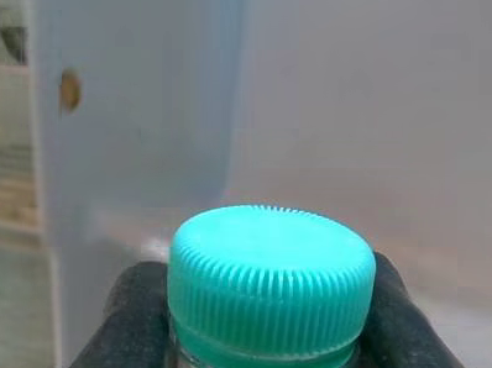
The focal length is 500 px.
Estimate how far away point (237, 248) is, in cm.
6.8
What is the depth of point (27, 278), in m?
0.526
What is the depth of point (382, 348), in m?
0.066
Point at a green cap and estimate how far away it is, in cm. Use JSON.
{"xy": [271, 284], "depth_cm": 6.2}
